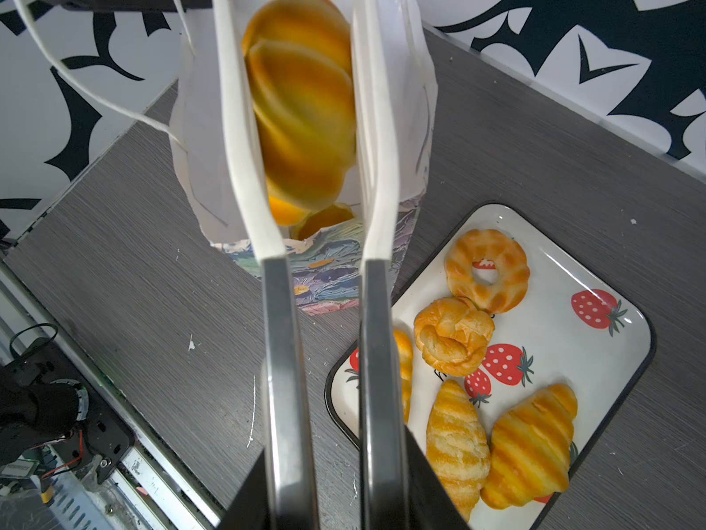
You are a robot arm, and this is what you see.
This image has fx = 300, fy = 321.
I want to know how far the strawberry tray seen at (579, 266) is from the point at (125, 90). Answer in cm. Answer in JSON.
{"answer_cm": 73.3}

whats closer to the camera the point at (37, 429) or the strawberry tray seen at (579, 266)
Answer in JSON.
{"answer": "point at (37, 429)"}

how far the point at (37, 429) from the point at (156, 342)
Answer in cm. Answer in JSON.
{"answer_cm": 13.2}

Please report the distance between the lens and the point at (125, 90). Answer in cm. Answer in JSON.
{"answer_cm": 48.2}

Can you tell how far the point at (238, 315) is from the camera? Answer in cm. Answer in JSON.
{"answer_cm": 40.3}

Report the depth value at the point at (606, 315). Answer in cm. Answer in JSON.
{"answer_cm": 38.4}

